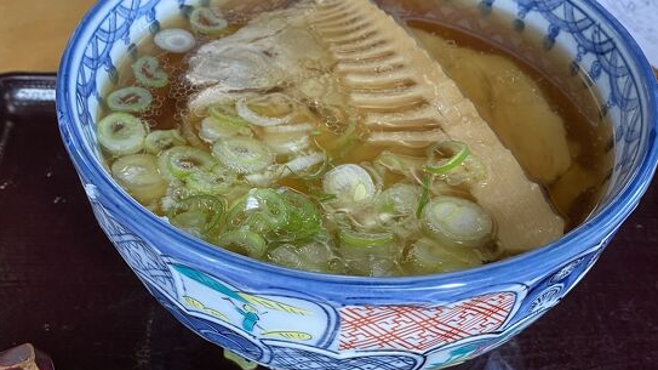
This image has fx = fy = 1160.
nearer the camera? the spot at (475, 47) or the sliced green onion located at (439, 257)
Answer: the sliced green onion located at (439, 257)
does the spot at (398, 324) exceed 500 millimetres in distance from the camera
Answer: no
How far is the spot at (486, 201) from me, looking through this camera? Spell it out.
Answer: three hundred eighty-one millimetres
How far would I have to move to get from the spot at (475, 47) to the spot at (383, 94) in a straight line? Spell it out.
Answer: forty-eight millimetres
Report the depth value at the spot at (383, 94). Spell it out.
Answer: four hundred seventeen millimetres
